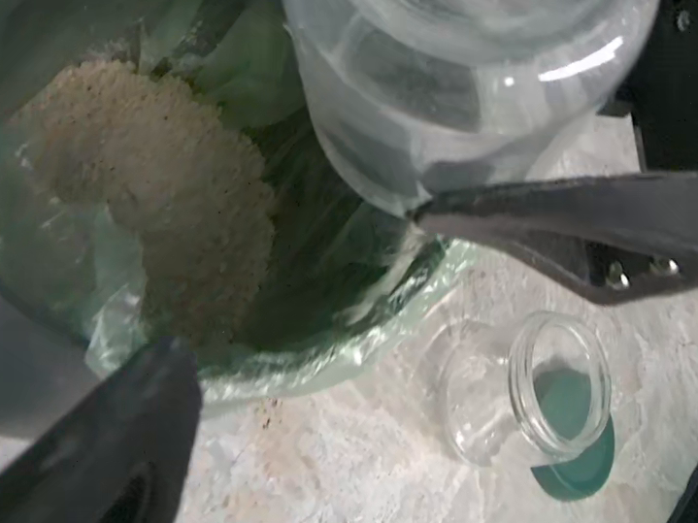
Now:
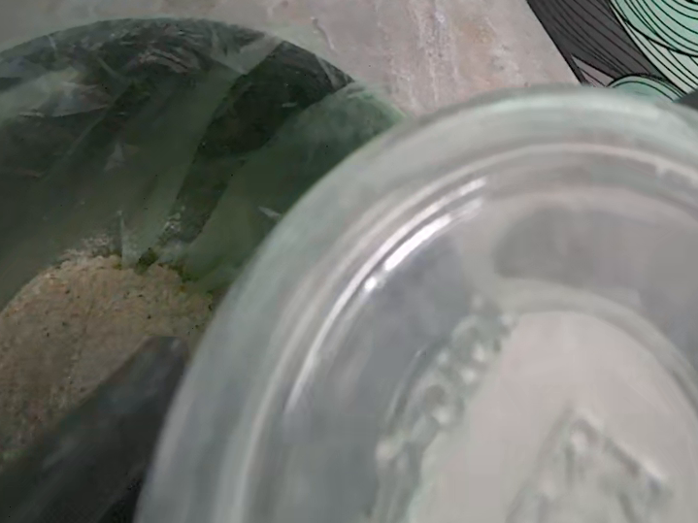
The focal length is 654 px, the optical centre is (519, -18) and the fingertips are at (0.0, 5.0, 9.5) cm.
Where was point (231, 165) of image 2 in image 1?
out of view
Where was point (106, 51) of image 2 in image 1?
out of view
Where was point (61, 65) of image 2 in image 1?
out of view
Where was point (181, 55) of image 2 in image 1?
out of view
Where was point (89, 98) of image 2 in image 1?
out of view
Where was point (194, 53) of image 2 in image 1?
out of view
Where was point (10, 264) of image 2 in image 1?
[51, 48]
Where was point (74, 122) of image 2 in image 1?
out of view
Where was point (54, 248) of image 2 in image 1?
[81, 45]
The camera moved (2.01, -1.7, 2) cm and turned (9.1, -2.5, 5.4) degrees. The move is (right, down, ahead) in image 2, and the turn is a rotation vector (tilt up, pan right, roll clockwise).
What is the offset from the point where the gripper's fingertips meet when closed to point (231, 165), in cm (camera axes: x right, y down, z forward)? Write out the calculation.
Match in image 1: out of view, so can't triangulate
Depth ~ 30.9 cm
Right of the camera ~ -13.6 cm
Down from the camera ~ 8.1 cm
Offset = (right, down, depth) - fingertips = (-13.6, 8.1, 30.9) - (0.0, 5.0, 9.5) = (-13.6, 3.1, 21.4) cm
Would closing now pinch that exact spot? no
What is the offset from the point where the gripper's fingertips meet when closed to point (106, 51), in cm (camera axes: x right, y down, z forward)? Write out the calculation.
Match in image 1: out of view, so can't triangulate
Depth ~ 23.9 cm
Right of the camera = (x - centre x) * depth / focal length = (106 - 519) * 23.9 / 654 = -15.1 cm
Down from the camera = (y - centre y) * depth / focal length = (51 - (-18)) * 23.9 / 654 = 2.5 cm
Offset = (right, down, depth) - fingertips = (-15.1, 2.5, 23.9) - (0.0, 5.0, 9.5) = (-15.1, -2.5, 14.4) cm
Would closing now pinch that exact spot? no
